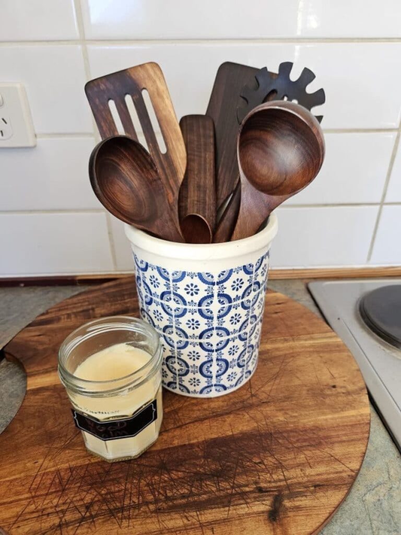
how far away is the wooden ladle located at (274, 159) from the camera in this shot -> 22.4in, roughly.
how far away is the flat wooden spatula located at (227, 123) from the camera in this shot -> 26.1in, roughly.
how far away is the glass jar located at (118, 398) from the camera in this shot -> 21.8in, roughly.
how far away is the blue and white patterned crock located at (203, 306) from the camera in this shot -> 23.2in, roughly.
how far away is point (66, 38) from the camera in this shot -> 30.1in, roughly.
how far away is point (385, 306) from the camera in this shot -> 31.9in, roughly.
